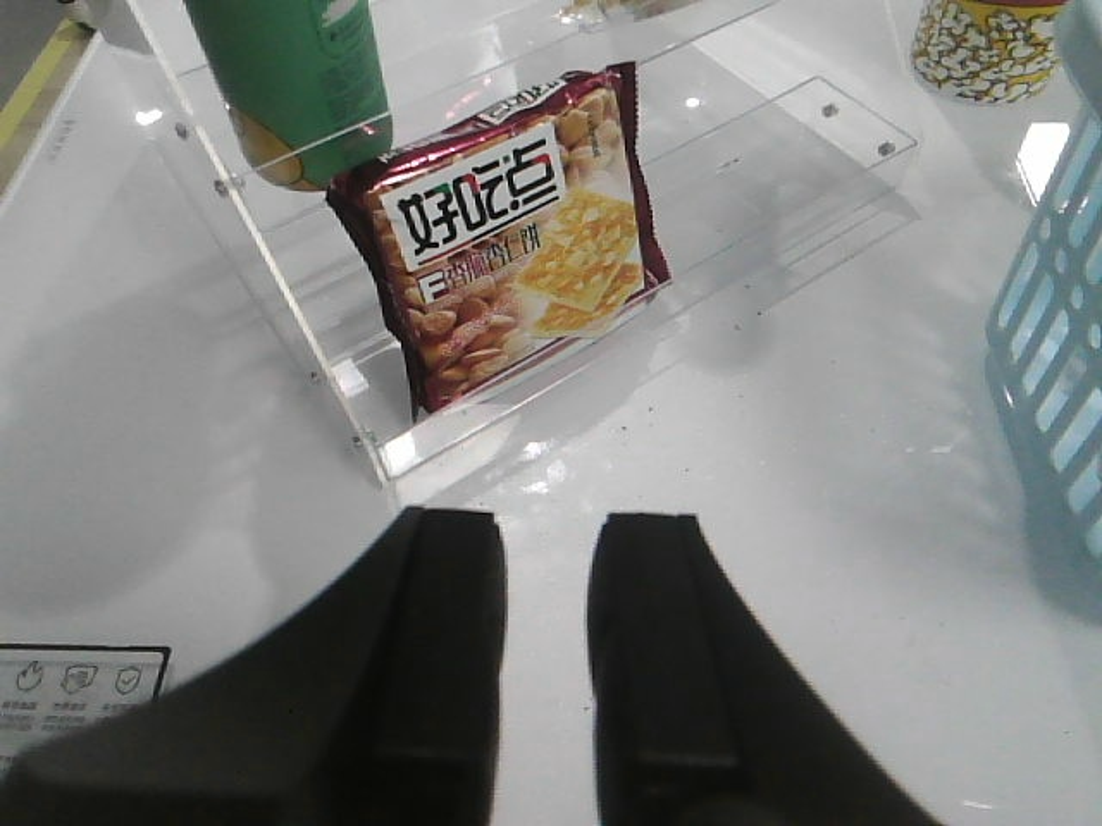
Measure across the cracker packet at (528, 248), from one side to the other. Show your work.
Real size ≈ 11.7 cm
Edges: (473, 116), (569, 345)
Size in pixels = √((569 − 473)² + (345 − 116)²) = 248 px
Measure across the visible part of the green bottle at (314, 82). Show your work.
Real size ≈ 6.0 cm
Edges: (226, 100), (380, 69)
Size in pixels = √((380 − 226)² + (100 − 69)²) = 157 px
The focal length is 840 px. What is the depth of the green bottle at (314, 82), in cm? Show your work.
Depth = focal length × real size ÷ size in pixels = 840 × 6.0 ÷ 157 = 32.1 cm
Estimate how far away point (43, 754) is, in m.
0.062
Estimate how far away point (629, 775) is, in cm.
6.9
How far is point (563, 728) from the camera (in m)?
0.327
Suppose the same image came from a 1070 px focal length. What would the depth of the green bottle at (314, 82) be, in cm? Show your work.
Depth = focal length × real size ÷ size in pixels = 1070 × 6.0 ÷ 157 = 40.9 cm
